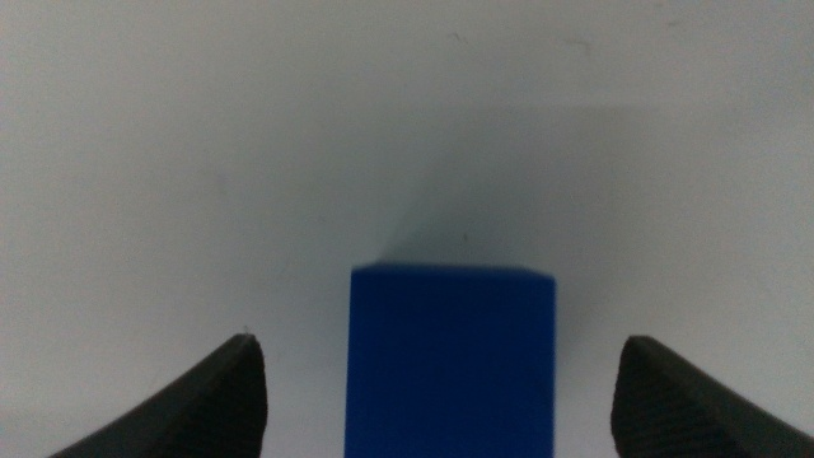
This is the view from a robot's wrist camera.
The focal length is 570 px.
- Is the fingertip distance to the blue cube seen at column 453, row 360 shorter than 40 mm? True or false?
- True.
